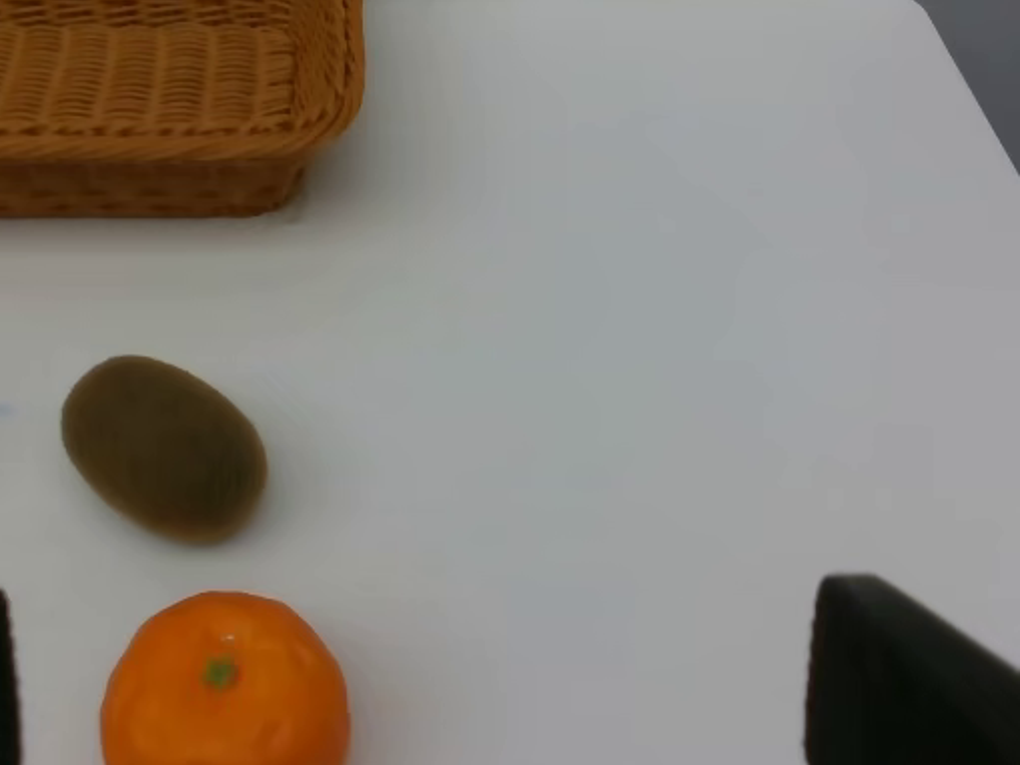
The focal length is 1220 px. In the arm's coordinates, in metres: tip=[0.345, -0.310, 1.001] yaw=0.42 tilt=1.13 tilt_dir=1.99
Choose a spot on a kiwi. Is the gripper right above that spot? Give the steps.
Kiwi: pixel (163, 445)
Going straight down, the gripper lands: below the picture
Error right in the picture ≈ -0.069 m
Error up in the picture ≈ 0.193 m
Picture right, in the arm's axes = (cos(yaw), sin(yaw)) = (cos(0.42), sin(0.42)) = (0.913, 0.408)
Picture up, in the arm's axes = (-sin(yaw), cos(yaw)) = (-0.408, 0.913)
Move = error right · picture right + error up · picture up = -0.069 · (0.913, 0.408) + 0.193 · (-0.408, 0.913) = (-0.142, 0.148) m
Goal = tip + move = (0.345, -0.310) + (-0.142, 0.148) = (0.203, -0.162) m
Length of the move = √((-0.142)² + 0.148²) = 0.205 m
Lined up (within 0.02 m)? 0.205 ≥ 0.02, so no
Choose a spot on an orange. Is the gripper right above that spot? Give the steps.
Orange: pixel (227, 705)
Going straight down, the gripper lands: below the picture
Error right in the picture ≈ -0.039 m
Error up in the picture ≈ 0.093 m
Picture right, in the arm's axes = (cos(yaw), sin(yaw)) = (cos(0.42), sin(0.42)) = (0.913, 0.408)
Picture up, in the arm's axes = (-sin(yaw), cos(yaw)) = (-0.408, 0.913)
Move = error right · picture right + error up · picture up = -0.039 · (0.913, 0.408) + 0.093 · (-0.408, 0.913) = (-0.074, 0.069) m
Goal = tip + move = (0.345, -0.310) + (-0.074, 0.069) = (0.271, -0.241) m
Length of the move = √((-0.074)² + 0.069²) = 0.101 m
Lined up (within 0.02 m)? 0.101 ≥ 0.02, so no
